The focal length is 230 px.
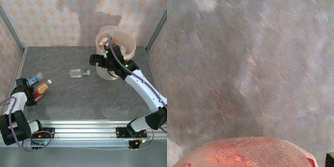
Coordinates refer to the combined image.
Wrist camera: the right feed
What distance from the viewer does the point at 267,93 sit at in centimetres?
13.3

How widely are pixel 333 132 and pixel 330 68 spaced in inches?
2.15

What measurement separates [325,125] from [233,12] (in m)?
0.107

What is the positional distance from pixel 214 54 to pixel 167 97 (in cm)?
3.0

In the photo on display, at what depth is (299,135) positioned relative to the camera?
0.160m

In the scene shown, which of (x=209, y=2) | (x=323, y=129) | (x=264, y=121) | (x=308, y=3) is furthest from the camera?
(x=323, y=129)

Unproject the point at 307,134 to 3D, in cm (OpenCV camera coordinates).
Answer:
(3.8, 3.4, 16.3)

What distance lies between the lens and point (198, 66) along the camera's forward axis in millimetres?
108

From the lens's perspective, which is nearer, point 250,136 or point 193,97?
point 193,97

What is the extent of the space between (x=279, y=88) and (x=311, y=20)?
0.133 ft

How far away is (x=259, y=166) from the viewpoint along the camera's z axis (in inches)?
2.92

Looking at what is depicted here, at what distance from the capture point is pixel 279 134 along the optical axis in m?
0.152

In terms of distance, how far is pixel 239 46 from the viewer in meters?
0.112

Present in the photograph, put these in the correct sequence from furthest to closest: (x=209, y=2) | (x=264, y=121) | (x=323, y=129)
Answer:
(x=323, y=129) > (x=264, y=121) > (x=209, y=2)

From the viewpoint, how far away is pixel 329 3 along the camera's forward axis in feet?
0.403

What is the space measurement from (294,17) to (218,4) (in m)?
0.041

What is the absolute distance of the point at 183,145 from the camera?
0.125 meters

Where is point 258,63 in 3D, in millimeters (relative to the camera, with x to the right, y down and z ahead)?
(4, -10, 121)

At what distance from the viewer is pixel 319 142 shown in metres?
0.173

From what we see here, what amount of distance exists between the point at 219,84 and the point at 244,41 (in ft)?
0.082

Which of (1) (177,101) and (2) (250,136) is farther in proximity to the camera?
(2) (250,136)

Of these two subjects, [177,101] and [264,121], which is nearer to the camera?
[177,101]

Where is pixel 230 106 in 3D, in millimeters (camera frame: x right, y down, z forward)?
(-11, 12, 126)
